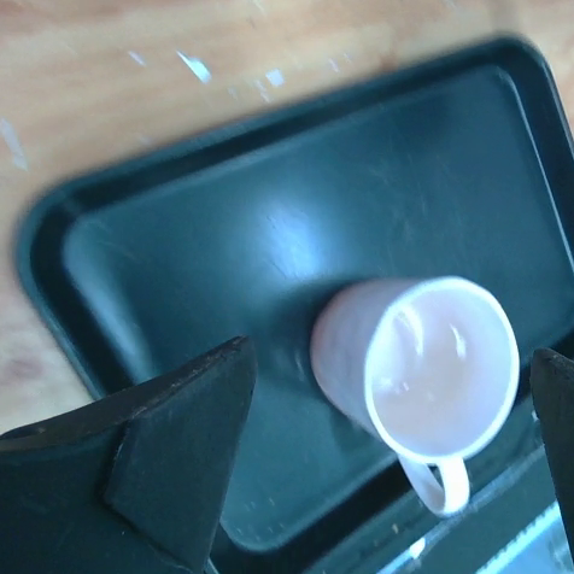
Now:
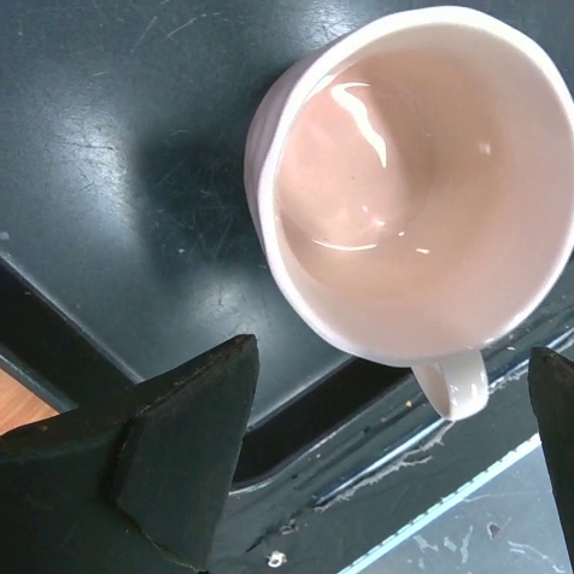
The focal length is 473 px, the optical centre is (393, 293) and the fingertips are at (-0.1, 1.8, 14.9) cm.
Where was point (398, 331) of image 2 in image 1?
[419, 443]
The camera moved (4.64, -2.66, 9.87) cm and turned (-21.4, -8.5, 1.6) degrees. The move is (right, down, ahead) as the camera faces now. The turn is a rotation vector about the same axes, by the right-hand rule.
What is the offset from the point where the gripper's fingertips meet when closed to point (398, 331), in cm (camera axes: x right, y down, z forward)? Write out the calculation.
Match in image 1: (419, 443)
Lens distortion: small
Without the rotation = (419, 443) rotated by (21.4, 8.5, -1.6) degrees = (490, 261)
Disparity in x = 490 - 398 = 92 px
Pixels from centre = 490 - 393 = 97 px
Depth = (focal length * move right - pixels from centre * move ahead) / disparity = (473 * 4.64 - 97 * 9.87) / 92 = (2194.72 - 957.39) / 92 = 1237.33 / 92 = 13.4 cm
Right of the camera = (x - centre x) * depth / focal length = (398 - 393) * 13.4 / 473 = 0.1 cm
Down from the camera = (y - centre y) * depth / focal length = (331 - 293) * 13.4 / 473 = 1.1 cm
From the fingertips = (right, down, depth) - fingertips = (0.1, 1.1, 13.4) - (-0.1, 1.8, 14.9) = (0.2, -0.7, -1.5) cm
Between the fingers? maybe
